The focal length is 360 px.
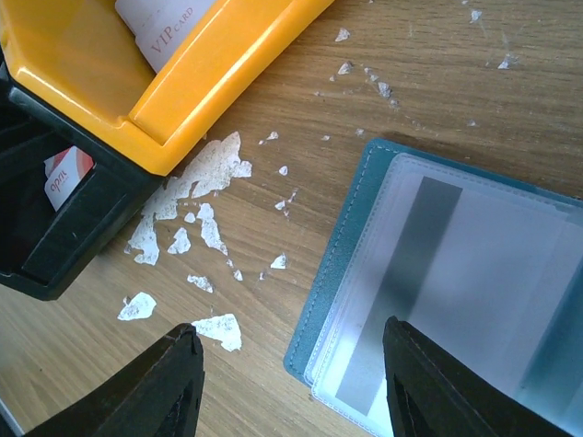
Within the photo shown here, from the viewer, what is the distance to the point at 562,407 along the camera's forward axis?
0.329 ft

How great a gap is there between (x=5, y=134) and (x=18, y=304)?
0.684 feet

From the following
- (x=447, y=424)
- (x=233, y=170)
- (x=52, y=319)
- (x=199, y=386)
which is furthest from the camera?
(x=52, y=319)

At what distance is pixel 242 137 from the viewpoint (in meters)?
0.18

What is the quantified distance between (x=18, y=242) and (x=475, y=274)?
0.23 m

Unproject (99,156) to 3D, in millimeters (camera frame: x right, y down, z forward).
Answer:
(-79, -25, 147)

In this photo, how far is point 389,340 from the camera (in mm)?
97

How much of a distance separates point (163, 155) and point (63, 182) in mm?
107

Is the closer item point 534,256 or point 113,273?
point 534,256

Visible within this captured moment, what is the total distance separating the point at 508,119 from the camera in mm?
121

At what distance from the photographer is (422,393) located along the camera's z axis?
2.90 inches

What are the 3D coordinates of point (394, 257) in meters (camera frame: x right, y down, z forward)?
(0.036, 0.013, 0.125)

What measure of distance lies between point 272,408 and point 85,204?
0.425 ft

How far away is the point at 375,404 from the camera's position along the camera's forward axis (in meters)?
0.13

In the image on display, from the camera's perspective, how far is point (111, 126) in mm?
138

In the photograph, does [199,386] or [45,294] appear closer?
[199,386]

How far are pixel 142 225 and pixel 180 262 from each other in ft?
0.13

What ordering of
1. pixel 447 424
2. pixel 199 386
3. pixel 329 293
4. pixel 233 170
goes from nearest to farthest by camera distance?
pixel 447 424 → pixel 199 386 → pixel 329 293 → pixel 233 170

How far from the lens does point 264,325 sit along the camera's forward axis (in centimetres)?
16.8

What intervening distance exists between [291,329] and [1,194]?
19.0 cm

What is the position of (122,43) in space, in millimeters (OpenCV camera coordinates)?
(-89, -92, 189)

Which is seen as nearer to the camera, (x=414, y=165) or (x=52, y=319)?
(x=414, y=165)

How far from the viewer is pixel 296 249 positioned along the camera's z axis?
161 mm
